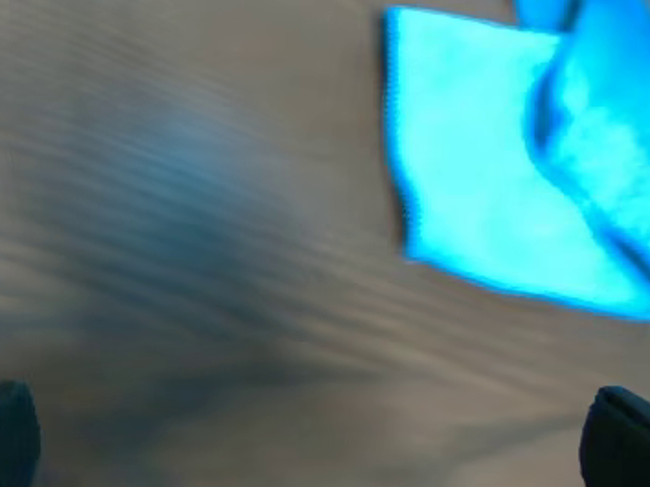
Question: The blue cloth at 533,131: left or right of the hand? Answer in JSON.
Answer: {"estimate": "right"}

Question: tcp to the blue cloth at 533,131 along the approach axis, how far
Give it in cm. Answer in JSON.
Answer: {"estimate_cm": 22.2}

